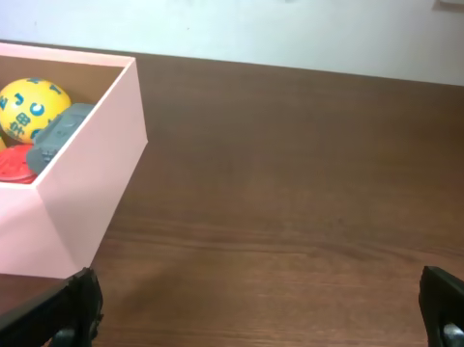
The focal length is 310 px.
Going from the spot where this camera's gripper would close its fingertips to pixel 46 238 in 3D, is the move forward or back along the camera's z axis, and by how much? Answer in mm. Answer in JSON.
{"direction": "forward", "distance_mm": 116}

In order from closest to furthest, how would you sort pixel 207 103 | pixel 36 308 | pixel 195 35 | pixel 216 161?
pixel 36 308 → pixel 216 161 → pixel 207 103 → pixel 195 35

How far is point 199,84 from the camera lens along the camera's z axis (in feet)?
1.678

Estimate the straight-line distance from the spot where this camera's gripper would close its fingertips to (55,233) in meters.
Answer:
0.162

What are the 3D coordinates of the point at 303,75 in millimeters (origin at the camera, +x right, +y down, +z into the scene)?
(131, -179, 565)

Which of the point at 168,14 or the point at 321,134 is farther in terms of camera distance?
the point at 168,14

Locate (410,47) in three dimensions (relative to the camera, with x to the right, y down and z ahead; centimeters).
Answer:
(33.2, -23.3, 55.5)

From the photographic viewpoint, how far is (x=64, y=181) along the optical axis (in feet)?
0.676

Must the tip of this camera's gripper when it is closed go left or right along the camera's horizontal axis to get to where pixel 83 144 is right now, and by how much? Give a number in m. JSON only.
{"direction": "left", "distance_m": 0.110}

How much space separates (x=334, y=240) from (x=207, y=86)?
32.4 cm

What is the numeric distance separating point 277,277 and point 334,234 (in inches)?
3.00

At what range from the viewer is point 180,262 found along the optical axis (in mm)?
266

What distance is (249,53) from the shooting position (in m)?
0.580

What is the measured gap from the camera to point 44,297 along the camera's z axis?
79 mm

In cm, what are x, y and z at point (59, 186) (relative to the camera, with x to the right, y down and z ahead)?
(-10.7, 0.8, 20.2)

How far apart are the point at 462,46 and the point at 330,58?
0.795ft

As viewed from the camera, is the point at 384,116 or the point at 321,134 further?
the point at 384,116

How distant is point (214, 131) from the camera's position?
413 mm

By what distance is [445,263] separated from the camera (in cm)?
27.9

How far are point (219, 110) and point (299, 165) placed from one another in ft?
0.497

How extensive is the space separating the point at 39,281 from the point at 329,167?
30.7 cm

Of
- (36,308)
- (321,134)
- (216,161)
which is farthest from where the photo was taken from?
(321,134)

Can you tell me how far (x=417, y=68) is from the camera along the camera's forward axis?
22.78 inches

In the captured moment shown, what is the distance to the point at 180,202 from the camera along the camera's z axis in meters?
0.317

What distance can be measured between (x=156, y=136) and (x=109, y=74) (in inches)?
3.74

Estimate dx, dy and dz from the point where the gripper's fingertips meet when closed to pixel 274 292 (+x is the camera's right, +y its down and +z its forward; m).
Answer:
(0.029, 0.061, 0.155)

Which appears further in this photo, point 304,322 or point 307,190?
point 307,190
